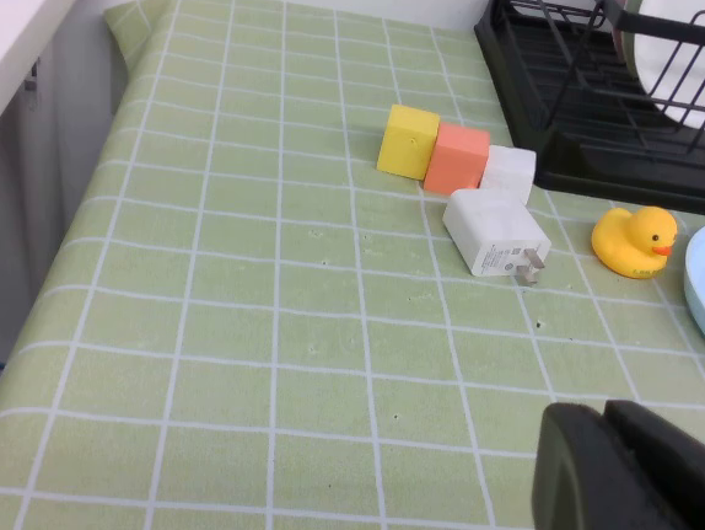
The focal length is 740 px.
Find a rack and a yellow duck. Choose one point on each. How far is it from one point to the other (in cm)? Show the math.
Rack: at (576, 108), depth: about 62.5 cm
Yellow duck: at (634, 244), depth: about 47.0 cm
Difference in the image plane: about 12.0 cm
Depth difference = 62.5 - 47.0 = 15.5 cm
Distance = sqrt(difference in the image plane^2 + depth difference^2) = sqrt(12.0^2 + 15.5^2) = 19.6 cm
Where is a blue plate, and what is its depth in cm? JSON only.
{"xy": [697, 250], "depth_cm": 50.0}
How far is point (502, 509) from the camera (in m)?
0.333
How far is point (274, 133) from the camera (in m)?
0.552
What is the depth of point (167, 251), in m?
0.431
